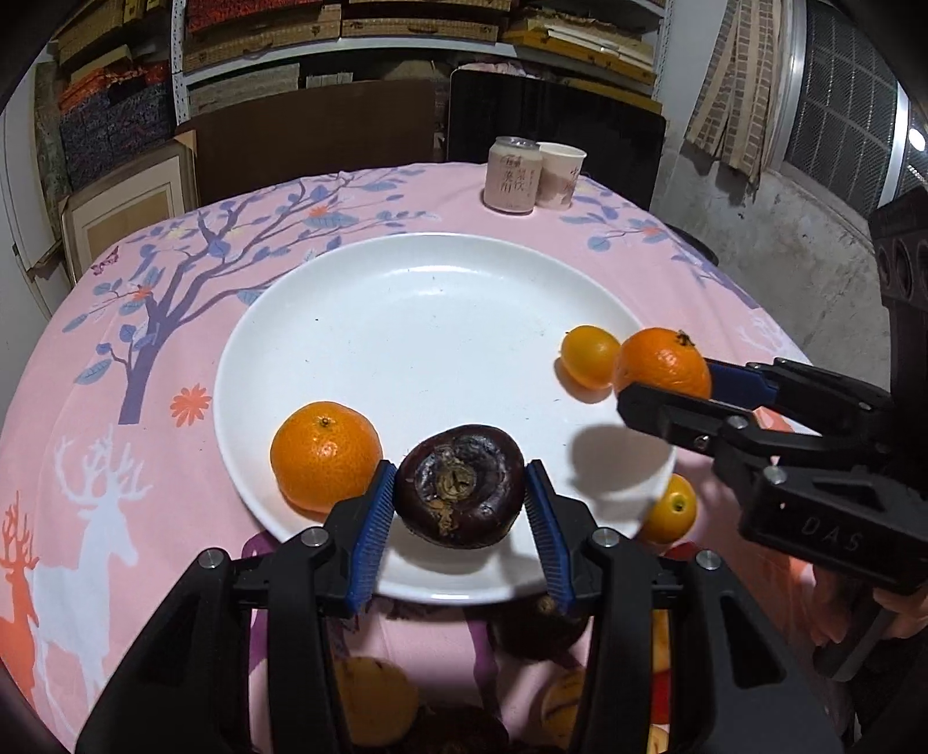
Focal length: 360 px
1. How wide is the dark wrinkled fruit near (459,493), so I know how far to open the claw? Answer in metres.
0.041
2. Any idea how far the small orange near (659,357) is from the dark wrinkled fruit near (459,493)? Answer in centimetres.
8.8
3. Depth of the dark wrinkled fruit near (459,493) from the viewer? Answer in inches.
4.1
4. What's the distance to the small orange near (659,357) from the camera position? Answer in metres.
0.120
